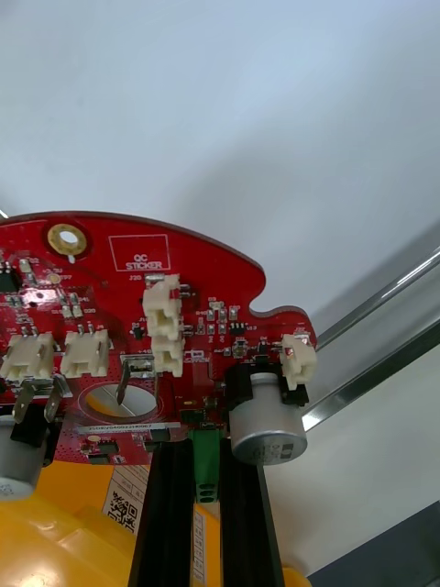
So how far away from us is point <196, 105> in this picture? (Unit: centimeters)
Approximately 15 centimeters.

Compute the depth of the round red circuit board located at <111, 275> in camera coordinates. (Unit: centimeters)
Approximately 7 centimeters.

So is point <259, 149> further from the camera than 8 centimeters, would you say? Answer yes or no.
Yes.

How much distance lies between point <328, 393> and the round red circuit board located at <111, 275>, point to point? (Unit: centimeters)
Approximately 13 centimeters.

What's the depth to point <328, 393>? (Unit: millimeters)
Approximately 164 millimeters.

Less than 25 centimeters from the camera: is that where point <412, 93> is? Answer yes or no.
Yes.

